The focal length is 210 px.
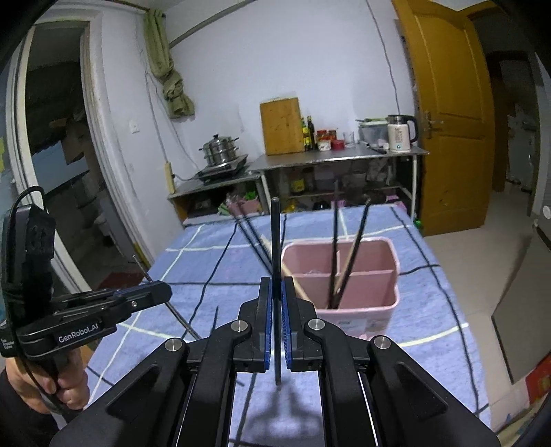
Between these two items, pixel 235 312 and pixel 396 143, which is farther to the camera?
pixel 396 143

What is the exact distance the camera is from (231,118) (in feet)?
5.062

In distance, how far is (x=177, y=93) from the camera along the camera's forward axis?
4.418ft

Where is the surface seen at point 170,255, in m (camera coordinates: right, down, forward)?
(-0.330, 0.077, 0.624)

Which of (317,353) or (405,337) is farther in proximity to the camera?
(405,337)

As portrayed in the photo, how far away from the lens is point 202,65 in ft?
4.263

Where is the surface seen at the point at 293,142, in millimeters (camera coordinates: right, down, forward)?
(155, -669, 1502)

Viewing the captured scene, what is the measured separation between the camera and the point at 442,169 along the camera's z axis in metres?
1.104

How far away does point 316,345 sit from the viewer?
2.83 inches

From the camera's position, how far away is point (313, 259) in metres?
0.303

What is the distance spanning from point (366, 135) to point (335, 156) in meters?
0.382

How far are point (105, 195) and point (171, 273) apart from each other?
1643 mm

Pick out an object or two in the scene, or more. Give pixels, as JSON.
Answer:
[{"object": "black chopstick", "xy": [276, 234]}]

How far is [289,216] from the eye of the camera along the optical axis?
65.2 centimetres

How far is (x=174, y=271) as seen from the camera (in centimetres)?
53.9

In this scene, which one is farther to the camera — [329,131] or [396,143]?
[329,131]

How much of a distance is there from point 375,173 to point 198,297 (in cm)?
148.9

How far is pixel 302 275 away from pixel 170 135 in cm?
168.4
